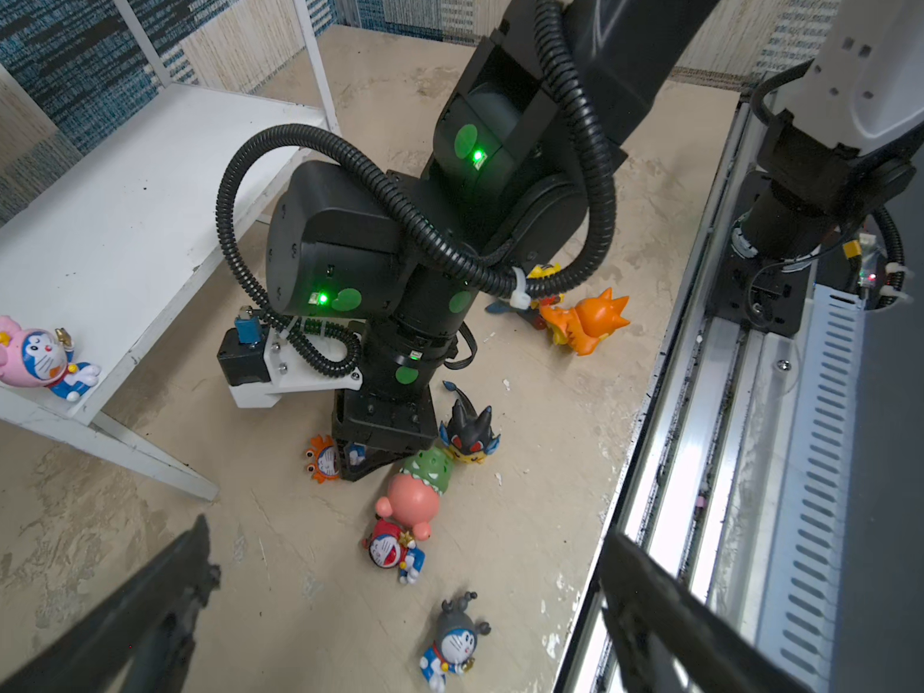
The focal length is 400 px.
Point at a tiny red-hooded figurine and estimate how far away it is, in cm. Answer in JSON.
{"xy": [389, 548], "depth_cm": 29.2}
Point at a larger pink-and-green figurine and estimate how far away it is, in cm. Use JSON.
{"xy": [415, 486], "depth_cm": 30.1}
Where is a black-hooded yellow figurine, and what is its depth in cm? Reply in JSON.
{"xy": [466, 431], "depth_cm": 29.9}
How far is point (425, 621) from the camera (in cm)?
29.0
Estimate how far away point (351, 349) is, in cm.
26.0
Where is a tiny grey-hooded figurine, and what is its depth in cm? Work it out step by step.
Location: (454, 646)
Edges: (434, 631), (474, 653)
Span in the image = √((474 − 434)² + (653 − 631)²) = 46 px
Physical span ≈ 2.8 cm
Distance = focal length × physical span / span in the image = 400 × 2.8 / 46 = 24.3 cm
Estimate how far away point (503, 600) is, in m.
0.29
